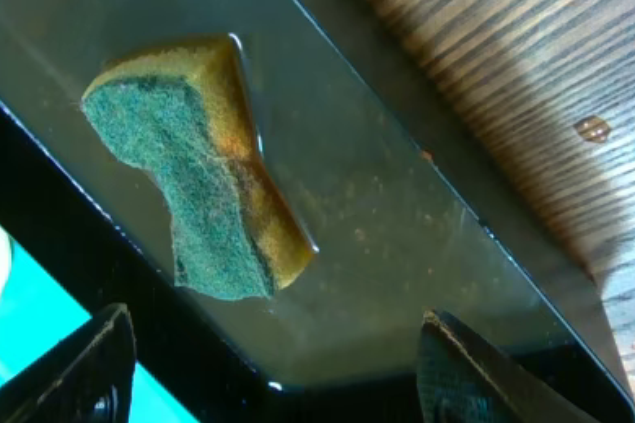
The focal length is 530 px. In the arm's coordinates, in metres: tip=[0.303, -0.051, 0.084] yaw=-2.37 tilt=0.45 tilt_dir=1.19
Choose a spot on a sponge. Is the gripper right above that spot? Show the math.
Sponge: pixel (165, 108)
Spot straight below the gripper: (394, 102)
Error right in the picture ≈ -0.065 m
Error up in the picture ≈ -0.002 m
Picture right, in the arm's axes = (cos(yaw), sin(yaw)) = (cos(-2.37), sin(-2.37)) = (-0.717, -0.697)
Picture up, in the arm's axes = (-sin(yaw), cos(yaw)) = (0.697, -0.717)
Move = error right · picture right + error up · picture up = -0.065 · (-0.717, -0.697) + (-0.002) · (0.697, -0.717) = (0.045, 0.047) m
Goal = tip + move = (0.303, -0.051) + (0.045, 0.047) = (0.348, -0.004) m
Length of the move = √(0.045² + 0.047²) = 0.065 m
Lined up (within 0.02 m)? 0.065 ≥ 0.02, so no
